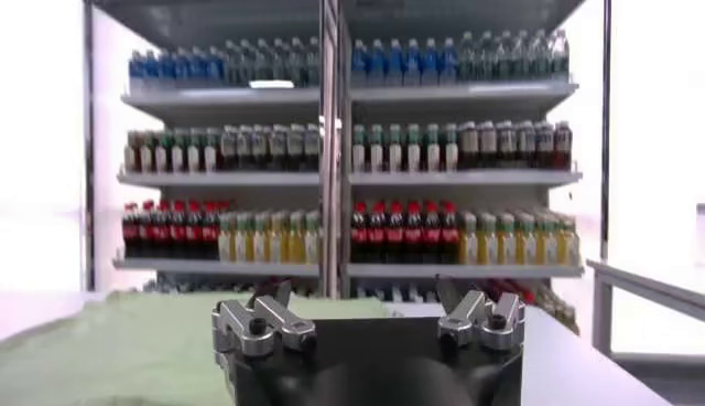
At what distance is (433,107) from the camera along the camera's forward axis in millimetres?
1113

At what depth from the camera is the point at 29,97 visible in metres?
2.068

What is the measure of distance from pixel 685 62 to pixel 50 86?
3.373m

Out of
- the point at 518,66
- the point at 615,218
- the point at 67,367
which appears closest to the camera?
the point at 67,367

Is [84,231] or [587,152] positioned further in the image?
[84,231]

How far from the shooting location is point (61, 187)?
213.1 centimetres

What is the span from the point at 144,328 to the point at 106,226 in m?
2.063

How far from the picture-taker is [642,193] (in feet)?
6.247

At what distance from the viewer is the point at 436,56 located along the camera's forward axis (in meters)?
1.065

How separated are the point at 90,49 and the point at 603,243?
2.899 meters

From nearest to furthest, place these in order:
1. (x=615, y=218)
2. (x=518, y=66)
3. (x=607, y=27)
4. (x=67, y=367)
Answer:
1. (x=67, y=367)
2. (x=518, y=66)
3. (x=607, y=27)
4. (x=615, y=218)

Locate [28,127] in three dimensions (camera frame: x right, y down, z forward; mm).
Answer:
(-1899, -460, 2096)

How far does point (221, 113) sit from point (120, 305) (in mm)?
806

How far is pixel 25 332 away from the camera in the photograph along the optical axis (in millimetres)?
460

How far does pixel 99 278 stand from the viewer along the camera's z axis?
2.200 m

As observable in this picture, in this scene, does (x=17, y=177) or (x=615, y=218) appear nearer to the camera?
(x=615, y=218)

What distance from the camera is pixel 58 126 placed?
81.76 inches

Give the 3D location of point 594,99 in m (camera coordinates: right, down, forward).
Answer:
(1.130, -0.509, 1.724)

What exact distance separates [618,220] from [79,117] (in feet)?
9.918

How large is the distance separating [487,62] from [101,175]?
2.145 meters

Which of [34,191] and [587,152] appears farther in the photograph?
[34,191]

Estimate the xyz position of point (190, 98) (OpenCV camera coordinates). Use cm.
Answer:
(-51.2, -33.2, 111.7)

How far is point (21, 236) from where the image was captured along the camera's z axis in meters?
2.206
